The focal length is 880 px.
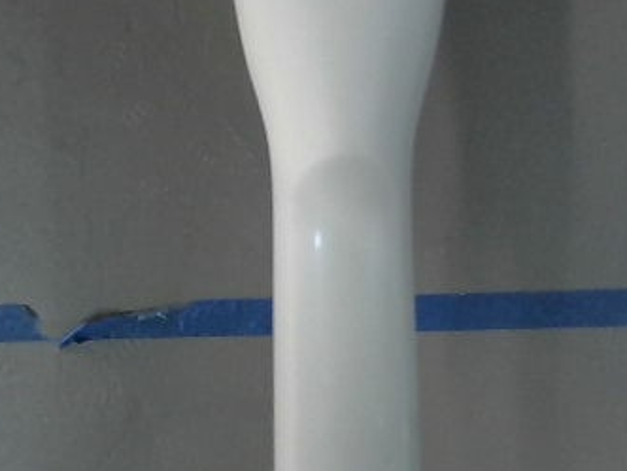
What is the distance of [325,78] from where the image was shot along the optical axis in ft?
0.47

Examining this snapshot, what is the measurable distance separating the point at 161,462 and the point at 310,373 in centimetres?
10.7

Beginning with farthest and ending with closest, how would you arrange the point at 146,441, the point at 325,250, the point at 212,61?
the point at 146,441 → the point at 212,61 → the point at 325,250

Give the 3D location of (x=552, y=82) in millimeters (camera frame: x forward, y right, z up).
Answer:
(211, 56, 36)

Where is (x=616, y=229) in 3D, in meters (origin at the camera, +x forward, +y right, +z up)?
(0.220, 0.075, 0.001)

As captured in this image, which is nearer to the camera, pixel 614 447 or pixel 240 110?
pixel 240 110

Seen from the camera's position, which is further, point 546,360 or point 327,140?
point 546,360

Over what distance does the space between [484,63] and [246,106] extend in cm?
5.7

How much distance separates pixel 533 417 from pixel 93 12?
0.15m

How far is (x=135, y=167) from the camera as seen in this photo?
0.21m

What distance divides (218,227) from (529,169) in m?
0.08

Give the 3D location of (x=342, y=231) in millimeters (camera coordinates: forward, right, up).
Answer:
(138, 5, 1)

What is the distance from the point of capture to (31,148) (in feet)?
0.68

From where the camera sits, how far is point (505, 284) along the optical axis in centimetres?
22.1

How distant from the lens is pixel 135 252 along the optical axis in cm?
21.4

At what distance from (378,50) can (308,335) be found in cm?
4.8

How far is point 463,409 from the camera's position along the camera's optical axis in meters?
0.23

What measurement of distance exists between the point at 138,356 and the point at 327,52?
10.8 centimetres

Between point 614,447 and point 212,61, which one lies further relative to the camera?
point 614,447

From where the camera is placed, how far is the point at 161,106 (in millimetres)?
207

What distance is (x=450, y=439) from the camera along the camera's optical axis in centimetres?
23.0

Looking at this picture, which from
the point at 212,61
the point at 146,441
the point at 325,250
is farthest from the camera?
the point at 146,441

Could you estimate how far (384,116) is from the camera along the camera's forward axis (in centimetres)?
14.3
